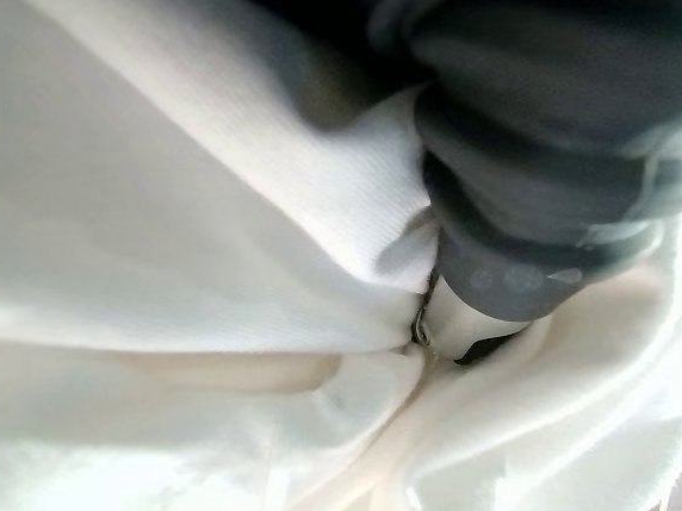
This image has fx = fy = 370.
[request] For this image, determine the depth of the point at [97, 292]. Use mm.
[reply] The point at [97, 292] sits about 71 mm away.
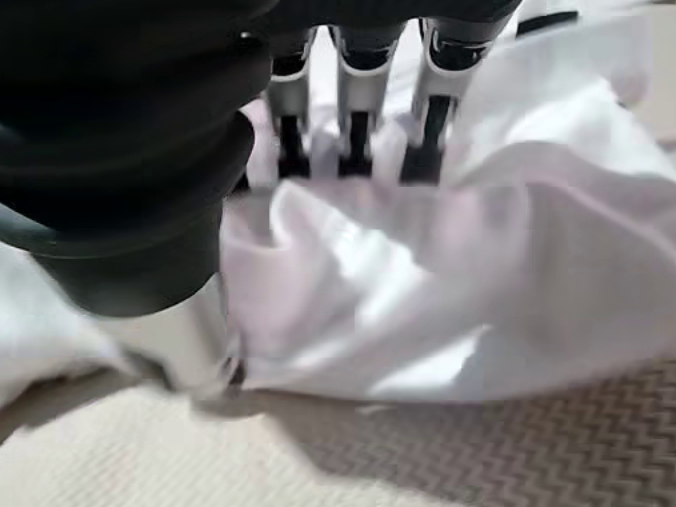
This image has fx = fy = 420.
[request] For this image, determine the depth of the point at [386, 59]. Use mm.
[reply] The point at [386, 59] sits about 134 mm away.
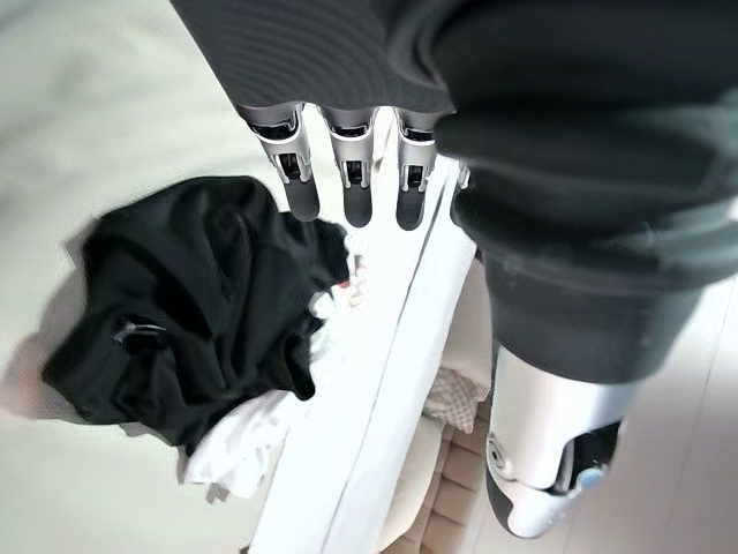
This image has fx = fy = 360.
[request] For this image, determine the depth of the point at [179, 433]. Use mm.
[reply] The point at [179, 433] sits about 423 mm away.
